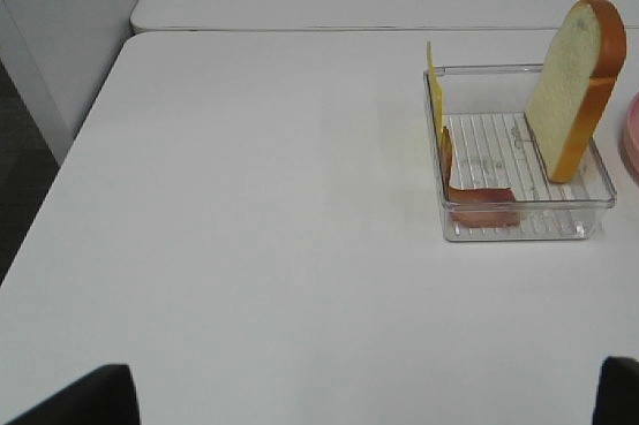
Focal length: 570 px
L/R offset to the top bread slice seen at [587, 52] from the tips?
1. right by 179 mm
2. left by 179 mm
1. right by 179 mm
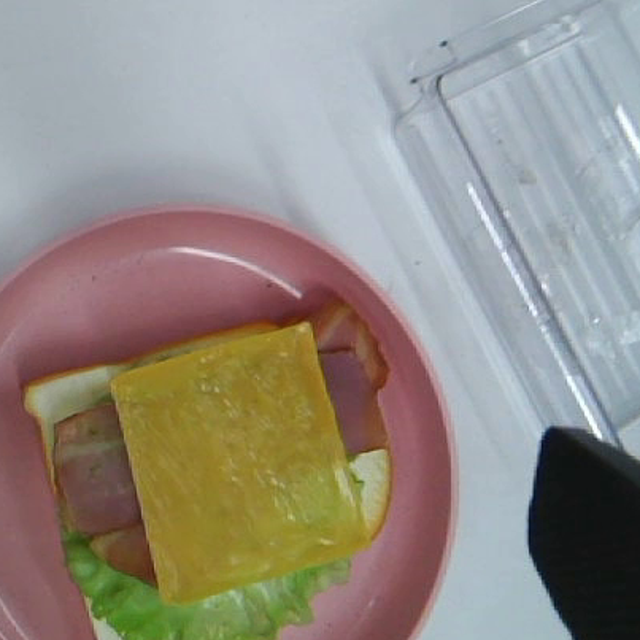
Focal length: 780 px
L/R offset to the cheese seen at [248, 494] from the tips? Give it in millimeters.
right by 14 mm
